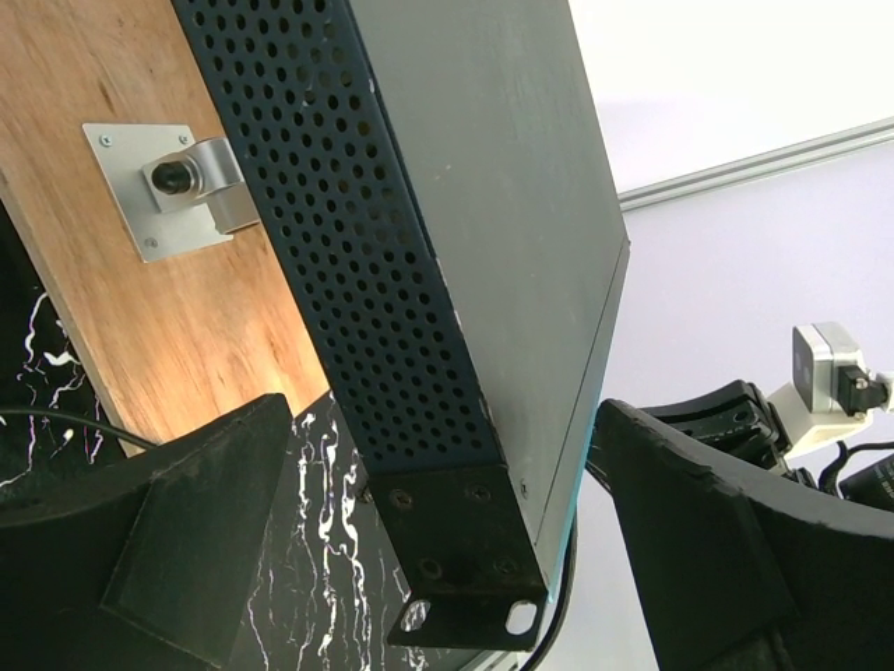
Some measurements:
Which image direction, right or left, takes a centred tool toward the small metal bracket seen at 169,189?
A. right B. left
B
Which word wrongly describes where the small metal bracket seen at 169,189 is relative to the mounting ear seen at 461,561, left or right?
A. left B. right
B
